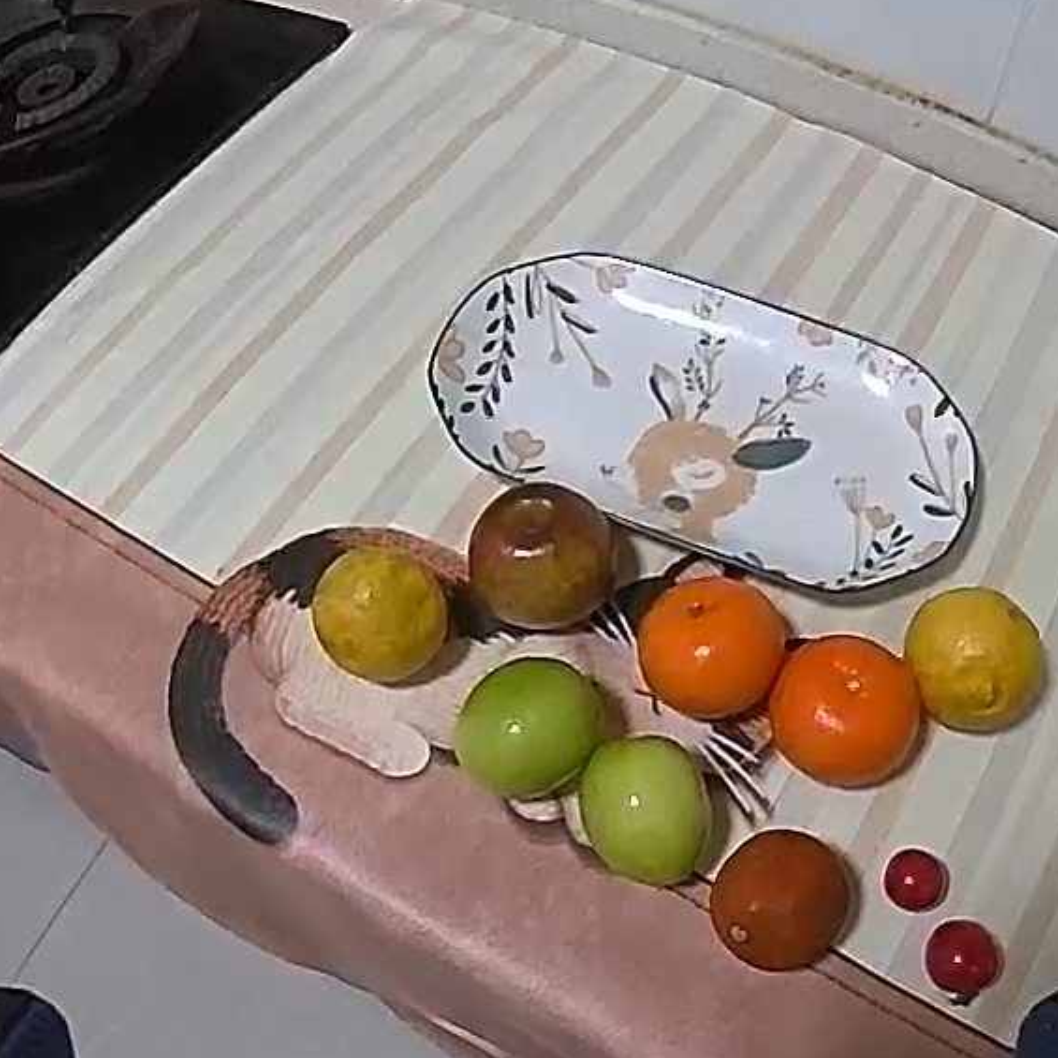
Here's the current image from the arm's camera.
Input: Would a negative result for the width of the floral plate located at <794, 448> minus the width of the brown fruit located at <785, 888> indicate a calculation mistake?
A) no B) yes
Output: B) yes
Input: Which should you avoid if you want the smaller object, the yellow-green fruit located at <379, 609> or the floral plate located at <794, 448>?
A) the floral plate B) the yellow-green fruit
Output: A) the floral plate
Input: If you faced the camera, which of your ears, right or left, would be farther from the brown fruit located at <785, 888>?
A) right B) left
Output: A) right
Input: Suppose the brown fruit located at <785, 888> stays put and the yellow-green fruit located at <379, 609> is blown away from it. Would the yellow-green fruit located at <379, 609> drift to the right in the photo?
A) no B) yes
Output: A) no
